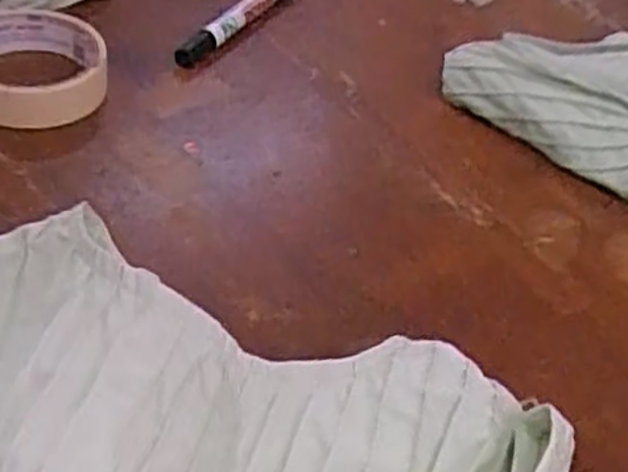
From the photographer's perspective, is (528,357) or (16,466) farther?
(528,357)

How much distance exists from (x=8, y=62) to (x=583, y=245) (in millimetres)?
359

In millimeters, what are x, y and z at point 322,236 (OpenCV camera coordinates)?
(4, 1, 452)

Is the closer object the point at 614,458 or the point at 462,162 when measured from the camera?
the point at 614,458

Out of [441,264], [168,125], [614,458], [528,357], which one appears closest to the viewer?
[614,458]

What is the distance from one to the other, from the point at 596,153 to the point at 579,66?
0.06 metres

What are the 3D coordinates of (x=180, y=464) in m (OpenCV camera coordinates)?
(-0.047, 0.081, 0.292)

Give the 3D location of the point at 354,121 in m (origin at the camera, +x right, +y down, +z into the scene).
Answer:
(0.024, -0.070, 0.538)

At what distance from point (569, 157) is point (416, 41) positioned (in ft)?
0.59

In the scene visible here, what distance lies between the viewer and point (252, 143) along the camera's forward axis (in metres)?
0.51

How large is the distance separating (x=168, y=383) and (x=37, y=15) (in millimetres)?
327

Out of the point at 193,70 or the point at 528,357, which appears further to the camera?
the point at 193,70

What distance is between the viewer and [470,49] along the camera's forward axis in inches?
22.06

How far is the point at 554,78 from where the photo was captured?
53.5 cm

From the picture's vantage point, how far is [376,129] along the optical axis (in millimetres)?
532

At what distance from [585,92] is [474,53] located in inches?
2.88

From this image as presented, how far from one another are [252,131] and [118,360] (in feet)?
0.79

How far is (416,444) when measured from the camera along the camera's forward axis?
33.3 centimetres

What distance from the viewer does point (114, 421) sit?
0.29 meters

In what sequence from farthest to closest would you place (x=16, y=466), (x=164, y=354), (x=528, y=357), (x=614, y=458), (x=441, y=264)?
(x=441, y=264) > (x=528, y=357) > (x=614, y=458) > (x=164, y=354) > (x=16, y=466)

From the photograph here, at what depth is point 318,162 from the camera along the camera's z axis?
50.2 centimetres

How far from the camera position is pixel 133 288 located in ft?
1.08

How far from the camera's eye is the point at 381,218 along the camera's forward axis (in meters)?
0.47
